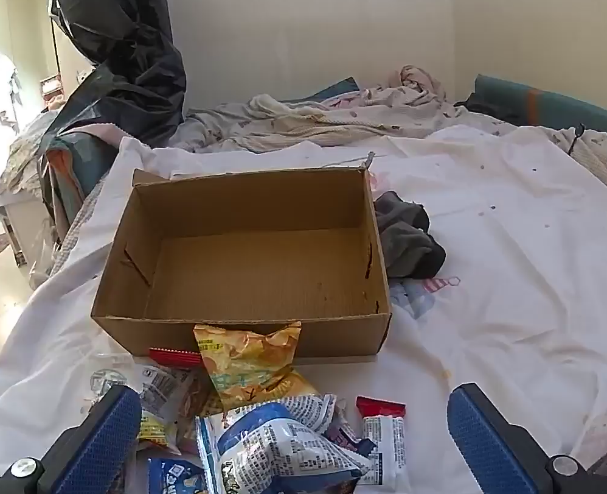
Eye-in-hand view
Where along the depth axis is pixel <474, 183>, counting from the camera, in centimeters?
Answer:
Looks like 72.6 cm.
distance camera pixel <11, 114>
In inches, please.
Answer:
Approximately 94.2 in.
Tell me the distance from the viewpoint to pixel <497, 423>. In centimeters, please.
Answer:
About 7.9 cm.
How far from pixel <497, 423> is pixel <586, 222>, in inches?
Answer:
Roughly 25.2 in in a straight line.
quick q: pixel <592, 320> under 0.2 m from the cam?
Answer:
no
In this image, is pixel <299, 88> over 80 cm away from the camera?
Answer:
yes
